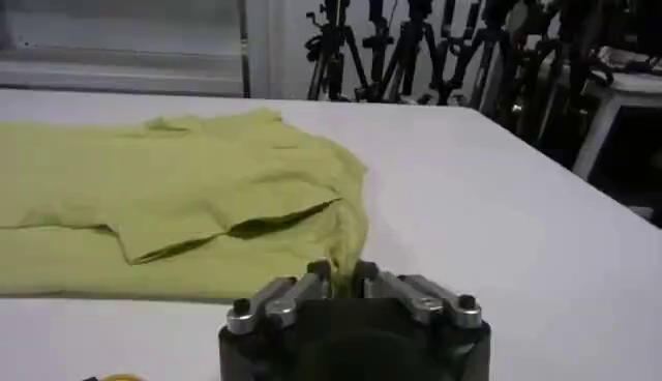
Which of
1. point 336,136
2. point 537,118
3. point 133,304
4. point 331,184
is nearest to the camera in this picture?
point 133,304

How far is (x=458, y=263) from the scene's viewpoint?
0.811 feet

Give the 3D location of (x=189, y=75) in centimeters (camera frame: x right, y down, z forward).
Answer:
(-43.8, -36.7, 102.8)

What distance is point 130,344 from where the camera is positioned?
17.6 centimetres

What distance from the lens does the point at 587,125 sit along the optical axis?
1.182 m

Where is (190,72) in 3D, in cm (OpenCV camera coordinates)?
(-45.1, -38.7, 106.6)

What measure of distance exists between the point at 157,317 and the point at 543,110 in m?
1.338

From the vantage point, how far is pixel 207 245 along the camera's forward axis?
0.813 feet

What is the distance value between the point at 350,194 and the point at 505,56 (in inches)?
44.53

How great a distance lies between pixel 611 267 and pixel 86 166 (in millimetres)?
473

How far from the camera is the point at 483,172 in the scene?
0.390 m

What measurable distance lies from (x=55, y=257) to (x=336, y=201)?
0.206 meters

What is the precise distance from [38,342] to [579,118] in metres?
1.360

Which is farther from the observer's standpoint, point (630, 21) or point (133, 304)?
point (630, 21)

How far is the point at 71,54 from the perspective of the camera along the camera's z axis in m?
1.165

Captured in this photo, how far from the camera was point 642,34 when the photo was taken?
1.225 metres

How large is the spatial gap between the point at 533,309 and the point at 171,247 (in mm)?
244

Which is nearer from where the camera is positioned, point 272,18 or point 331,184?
point 331,184

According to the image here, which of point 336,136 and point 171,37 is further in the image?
point 171,37

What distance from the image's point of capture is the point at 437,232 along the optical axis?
0.279 metres

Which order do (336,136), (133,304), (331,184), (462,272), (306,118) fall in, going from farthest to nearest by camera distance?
(306,118)
(336,136)
(331,184)
(462,272)
(133,304)

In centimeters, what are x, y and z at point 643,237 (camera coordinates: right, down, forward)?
(26.4, 3.5, 29.0)

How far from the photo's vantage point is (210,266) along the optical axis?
22.6 cm
